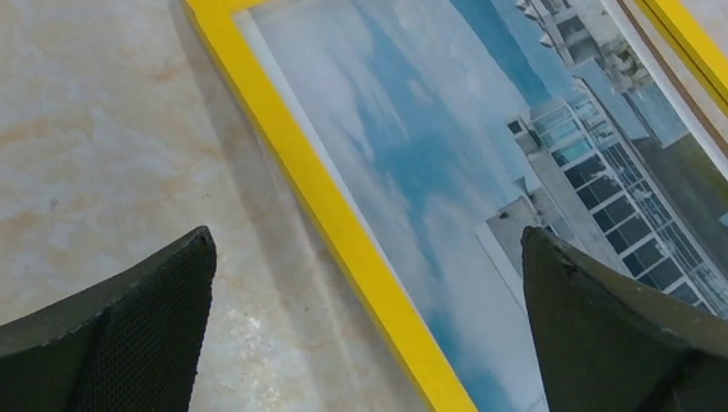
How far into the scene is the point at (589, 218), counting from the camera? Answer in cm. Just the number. 42.1
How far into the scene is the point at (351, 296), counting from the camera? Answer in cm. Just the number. 38.5
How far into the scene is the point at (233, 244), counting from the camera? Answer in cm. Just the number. 36.2
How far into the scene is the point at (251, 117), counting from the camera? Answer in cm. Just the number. 35.4
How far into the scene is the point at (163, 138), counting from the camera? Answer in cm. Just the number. 35.0
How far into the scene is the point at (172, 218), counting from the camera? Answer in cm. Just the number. 35.0
